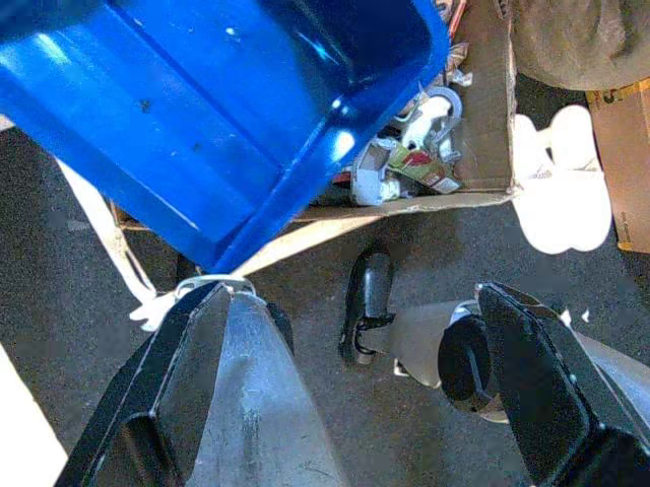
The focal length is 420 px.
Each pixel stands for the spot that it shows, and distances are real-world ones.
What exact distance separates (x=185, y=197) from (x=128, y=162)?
0.203 ft

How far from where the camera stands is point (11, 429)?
23.01 inches

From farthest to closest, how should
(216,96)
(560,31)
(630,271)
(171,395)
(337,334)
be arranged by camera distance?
(630,271) > (337,334) > (560,31) > (216,96) > (171,395)

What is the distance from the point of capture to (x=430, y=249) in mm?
701

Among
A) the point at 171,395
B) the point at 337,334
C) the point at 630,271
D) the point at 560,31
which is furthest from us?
the point at 630,271

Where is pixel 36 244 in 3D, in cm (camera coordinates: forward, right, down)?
(57.0, -41.0, -0.1)

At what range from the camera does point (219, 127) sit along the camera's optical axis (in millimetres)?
424

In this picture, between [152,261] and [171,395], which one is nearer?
[171,395]

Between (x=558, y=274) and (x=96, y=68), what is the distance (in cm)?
79.6

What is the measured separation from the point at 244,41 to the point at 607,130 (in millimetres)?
674

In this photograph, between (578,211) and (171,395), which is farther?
(578,211)

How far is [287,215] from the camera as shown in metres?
0.387

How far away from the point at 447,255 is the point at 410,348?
0.290 meters

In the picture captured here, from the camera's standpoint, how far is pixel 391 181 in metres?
0.575

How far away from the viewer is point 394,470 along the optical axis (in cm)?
72.4

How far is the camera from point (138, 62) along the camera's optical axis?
1.281 ft

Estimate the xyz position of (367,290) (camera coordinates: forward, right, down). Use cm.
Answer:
(66.9, 6.1, 7.5)

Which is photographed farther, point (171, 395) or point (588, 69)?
point (588, 69)

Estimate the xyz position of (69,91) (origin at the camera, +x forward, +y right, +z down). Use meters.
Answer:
(0.375, -0.239, -0.141)

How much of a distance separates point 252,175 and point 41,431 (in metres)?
0.505

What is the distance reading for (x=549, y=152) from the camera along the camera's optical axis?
753mm

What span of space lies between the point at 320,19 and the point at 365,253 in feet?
1.188

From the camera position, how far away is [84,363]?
598 millimetres
